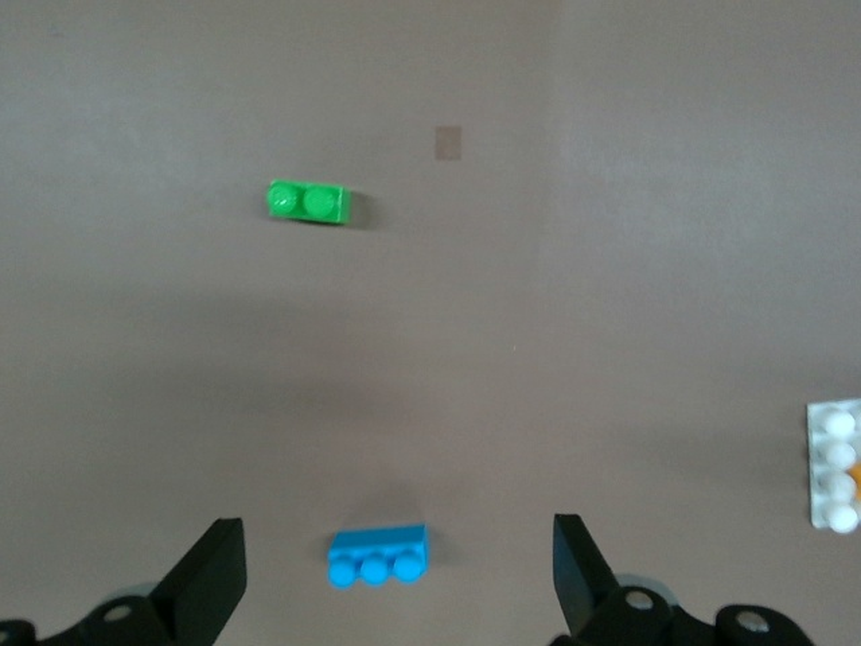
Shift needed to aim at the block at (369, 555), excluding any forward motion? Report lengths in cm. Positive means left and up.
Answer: [+5.4, -18.6]
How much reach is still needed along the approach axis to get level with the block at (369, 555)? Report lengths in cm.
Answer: 32.3
